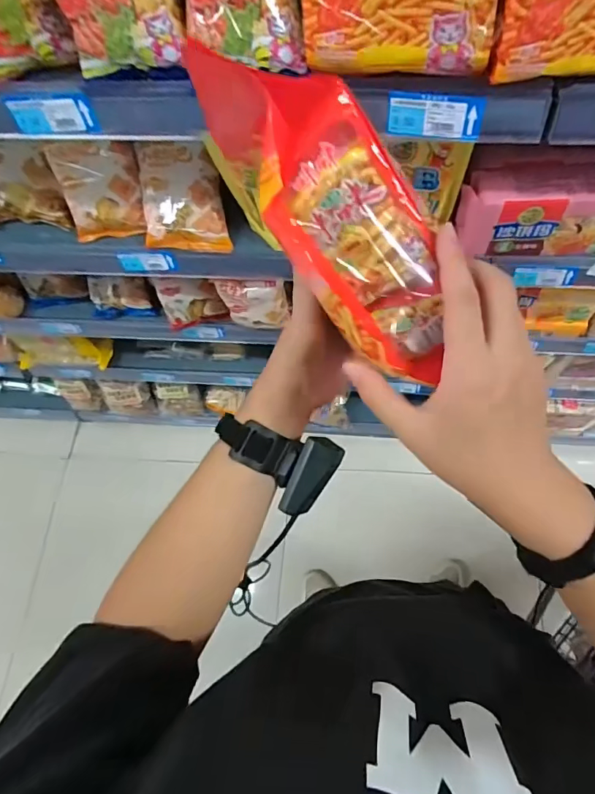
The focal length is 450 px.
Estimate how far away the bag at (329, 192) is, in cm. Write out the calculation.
Endpoints: (208, 49), (423, 384)
Physical size ≈ 22.9 cm
Size in the image = sqrt((423 - 208)^2 + (384 - 49)^2) = 398 px
Depth = focal length * physical size / size in the image = 450 * 22.9 / 398 = 25.9 cm
